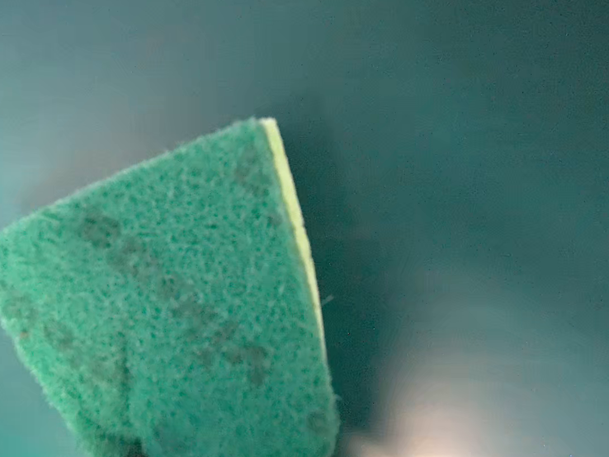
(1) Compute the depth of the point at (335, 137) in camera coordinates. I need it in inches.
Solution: It's roughly 3.4 inches from the lens.
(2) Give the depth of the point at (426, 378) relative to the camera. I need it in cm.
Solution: Approximately 9.4 centimeters.
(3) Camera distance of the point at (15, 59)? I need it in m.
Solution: The camera is 0.080 meters from the point at (15, 59).
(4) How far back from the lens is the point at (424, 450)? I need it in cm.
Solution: I'd estimate 9.7 centimeters.
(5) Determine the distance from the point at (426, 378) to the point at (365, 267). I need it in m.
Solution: Straight line: 0.028 meters.
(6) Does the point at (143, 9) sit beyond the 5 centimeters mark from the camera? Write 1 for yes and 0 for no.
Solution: 1
